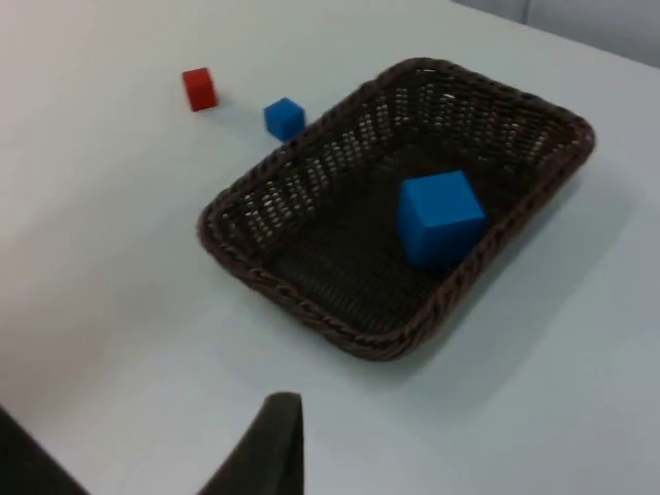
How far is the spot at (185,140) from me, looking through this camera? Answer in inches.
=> 24.9 in
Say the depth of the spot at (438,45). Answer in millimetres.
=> 731 mm
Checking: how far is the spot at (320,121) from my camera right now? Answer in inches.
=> 20.7 in
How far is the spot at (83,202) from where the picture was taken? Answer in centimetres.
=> 57.7 cm
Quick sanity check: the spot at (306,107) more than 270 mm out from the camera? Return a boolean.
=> True
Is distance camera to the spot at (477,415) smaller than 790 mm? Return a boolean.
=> True
